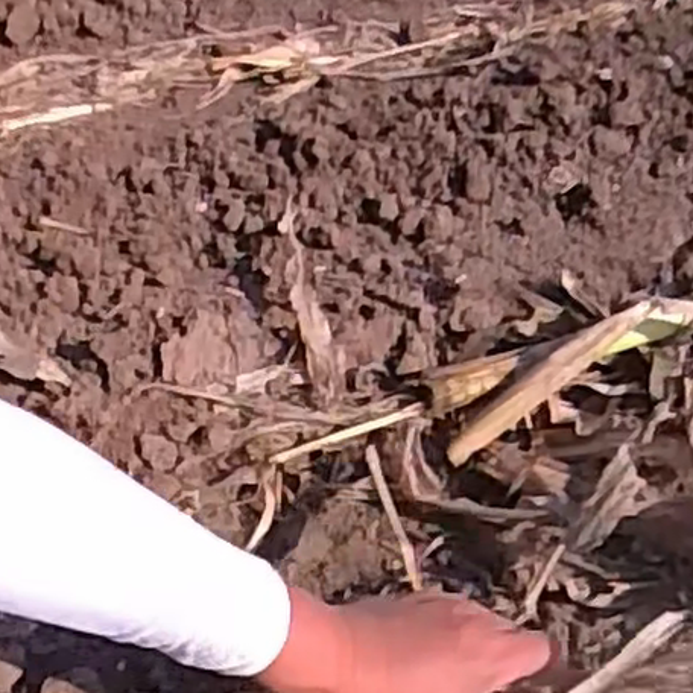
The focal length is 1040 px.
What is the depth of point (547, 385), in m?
0.802
